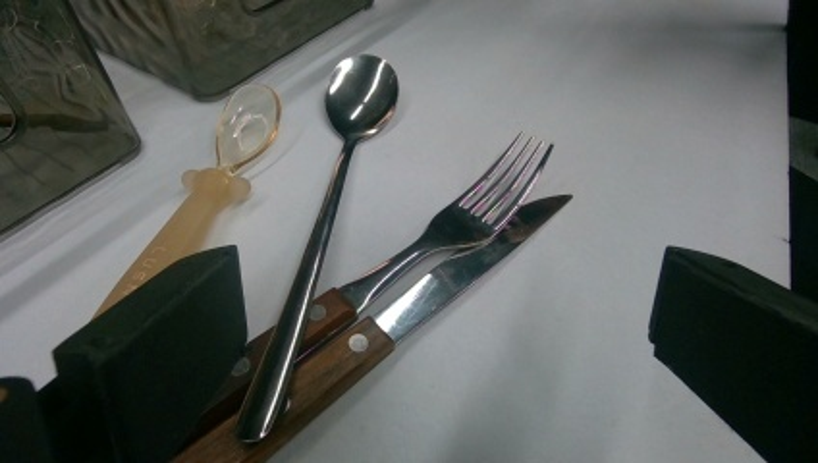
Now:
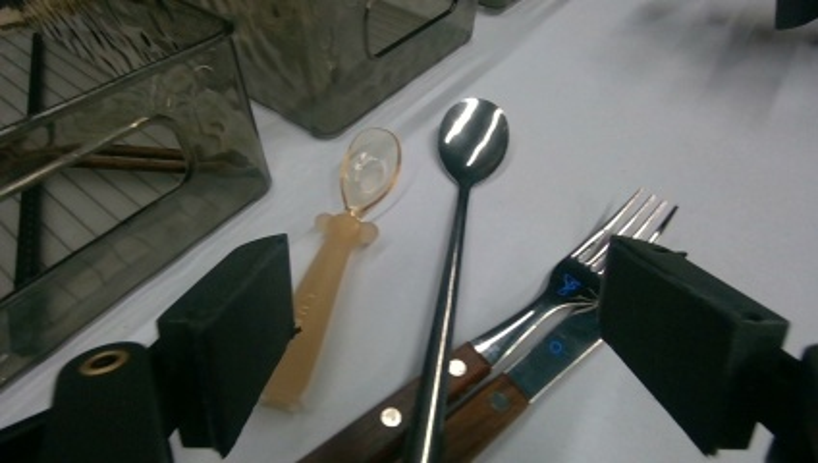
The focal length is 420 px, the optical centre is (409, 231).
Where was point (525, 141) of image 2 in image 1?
[420, 98]
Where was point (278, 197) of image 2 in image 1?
[150, 160]
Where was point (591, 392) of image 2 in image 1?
[464, 331]
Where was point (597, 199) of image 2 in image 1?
[487, 149]
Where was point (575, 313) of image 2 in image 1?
[454, 257]
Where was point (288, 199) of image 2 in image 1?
[160, 161]
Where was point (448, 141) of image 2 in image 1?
[331, 96]
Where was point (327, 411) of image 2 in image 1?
hidden
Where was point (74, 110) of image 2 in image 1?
out of view
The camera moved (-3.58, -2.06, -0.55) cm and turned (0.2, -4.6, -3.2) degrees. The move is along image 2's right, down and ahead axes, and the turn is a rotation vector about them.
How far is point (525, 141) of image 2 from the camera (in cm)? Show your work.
Same point in image 1: (420, 98)
Lens distortion: small
Without the rotation = (420, 98) rotated by (-0.2, 4.6, 3.2) degrees = (461, 101)
Parallax in x = 461 − 525 = -64 px
Pixels from centre = 461 − 409 = 52 px
Depth = (focal length × move right − pixels from centre × move ahead) ÷ parallax = (420 × (-3.58) − 52 × (-0.55)) ÷ (-64) = (-1503.6 − (-28.6)) ÷ (-64) = -1475 ÷ (-64) = 23.0 cm
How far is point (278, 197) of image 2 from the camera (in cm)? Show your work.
Same point in image 1: (150, 160)
Lens distortion: small
Without the rotation = (150, 160) rotated by (-0.2, 4.6, 3.2) degrees = (199, 152)
Parallax in x = 199 − 278 = -79 px
Pixels from centre = 199 − 409 = -210 px
Depth = (focal length × move right − pixels from centre × move ahead) ÷ parallax = (420 × (-3.58) − (-210) × (-0.55)) ÷ (-79) = (-1503.6 − 115.5) ÷ (-79) = -1619.1 ÷ (-79) = 20.5 cm
